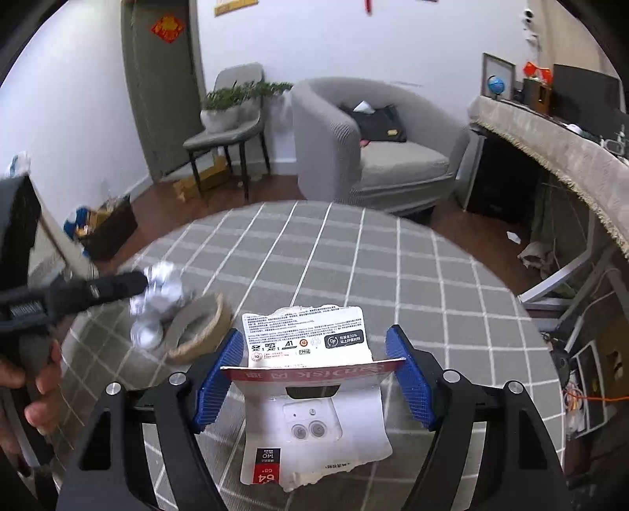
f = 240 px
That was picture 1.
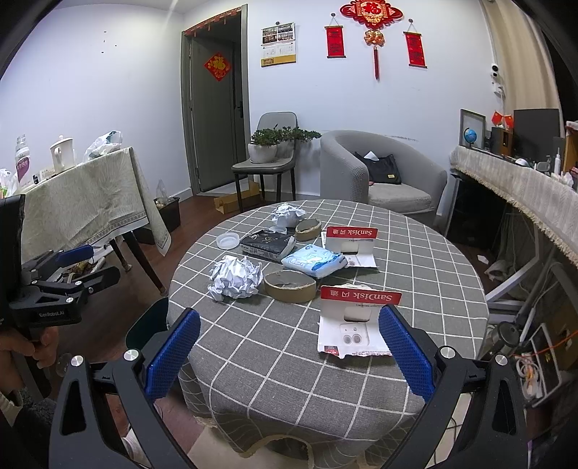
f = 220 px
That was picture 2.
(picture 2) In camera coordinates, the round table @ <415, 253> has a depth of 32.8 centimetres.
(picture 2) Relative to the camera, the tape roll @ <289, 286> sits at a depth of 24.8 centimetres.
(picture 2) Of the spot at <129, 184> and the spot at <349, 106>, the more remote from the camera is the spot at <349, 106>.
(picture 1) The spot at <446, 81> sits 92.8 centimetres from the camera.
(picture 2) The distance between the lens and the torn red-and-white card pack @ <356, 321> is 21.2 centimetres.
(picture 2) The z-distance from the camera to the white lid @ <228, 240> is 38.1 centimetres.
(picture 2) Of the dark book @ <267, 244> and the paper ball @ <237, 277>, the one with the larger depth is the dark book.
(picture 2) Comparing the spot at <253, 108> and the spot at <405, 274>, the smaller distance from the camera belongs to the spot at <405, 274>.
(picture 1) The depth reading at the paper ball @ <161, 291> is 14.8 centimetres.
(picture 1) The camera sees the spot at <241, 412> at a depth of 12.7 centimetres.
